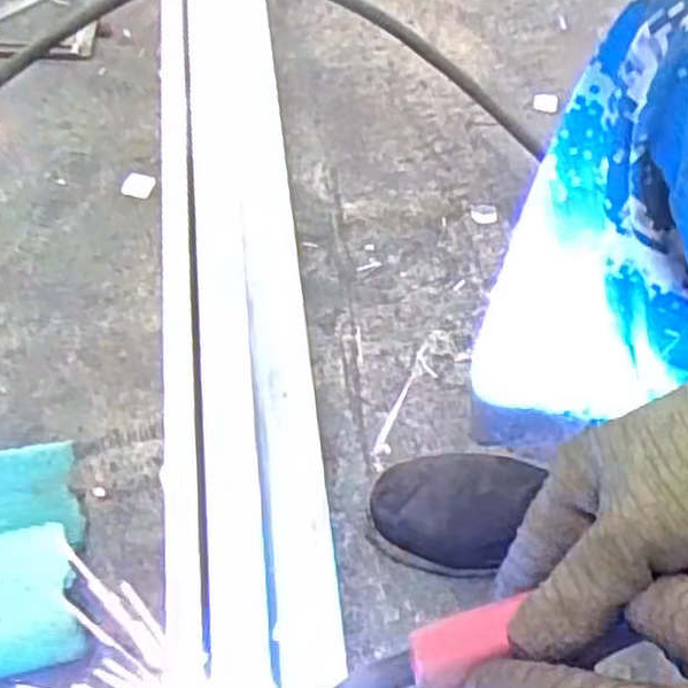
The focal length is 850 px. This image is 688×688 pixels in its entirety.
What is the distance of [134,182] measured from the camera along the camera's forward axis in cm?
90.5

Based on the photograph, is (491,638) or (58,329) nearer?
(491,638)

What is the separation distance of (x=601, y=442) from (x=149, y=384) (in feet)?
1.74

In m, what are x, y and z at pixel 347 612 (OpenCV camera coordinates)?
(0.003, 0.211, 0.662)

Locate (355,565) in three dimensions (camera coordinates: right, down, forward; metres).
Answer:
(0.009, 0.179, 0.682)

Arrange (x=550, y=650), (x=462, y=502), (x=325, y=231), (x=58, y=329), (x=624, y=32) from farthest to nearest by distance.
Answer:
1. (x=325, y=231)
2. (x=58, y=329)
3. (x=462, y=502)
4. (x=624, y=32)
5. (x=550, y=650)

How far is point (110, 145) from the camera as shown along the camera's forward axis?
3.092 feet

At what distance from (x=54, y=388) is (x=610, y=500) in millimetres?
579

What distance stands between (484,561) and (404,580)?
0.216 ft

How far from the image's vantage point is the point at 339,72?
102.1cm

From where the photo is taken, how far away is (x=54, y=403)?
0.76 m

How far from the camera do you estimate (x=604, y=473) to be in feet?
1.02

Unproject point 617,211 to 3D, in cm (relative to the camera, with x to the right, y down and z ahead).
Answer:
(13.4, -6.5, 41.7)

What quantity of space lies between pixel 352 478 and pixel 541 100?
54.9 cm

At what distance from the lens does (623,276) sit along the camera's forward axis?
0.44 m

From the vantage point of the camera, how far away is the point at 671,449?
0.29m

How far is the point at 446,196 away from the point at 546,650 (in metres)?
0.67

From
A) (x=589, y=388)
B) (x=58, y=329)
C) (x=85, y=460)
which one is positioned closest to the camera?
(x=589, y=388)

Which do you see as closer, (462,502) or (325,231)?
(462,502)

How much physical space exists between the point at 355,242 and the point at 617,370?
0.40 meters

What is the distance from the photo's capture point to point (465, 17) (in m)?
1.10

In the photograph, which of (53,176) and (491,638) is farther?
(53,176)

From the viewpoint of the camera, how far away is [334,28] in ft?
3.47
